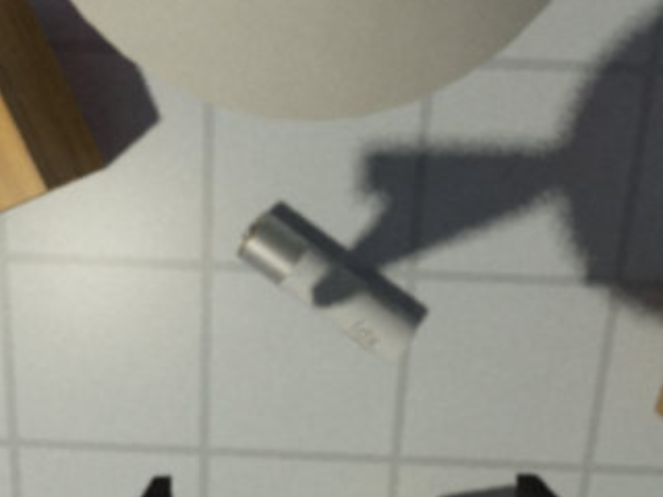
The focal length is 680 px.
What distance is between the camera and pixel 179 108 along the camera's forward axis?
17.6 centimetres

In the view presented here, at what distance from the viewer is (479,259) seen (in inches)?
7.45

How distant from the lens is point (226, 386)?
19.3cm

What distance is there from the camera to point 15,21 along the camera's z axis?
0.153m

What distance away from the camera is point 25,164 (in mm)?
132

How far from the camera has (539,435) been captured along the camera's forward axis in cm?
20.1

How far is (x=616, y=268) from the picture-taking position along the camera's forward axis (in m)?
0.192

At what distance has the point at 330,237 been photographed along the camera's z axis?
0.186 metres

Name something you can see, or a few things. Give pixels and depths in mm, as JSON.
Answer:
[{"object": "battery", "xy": [326, 288], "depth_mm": 174}]
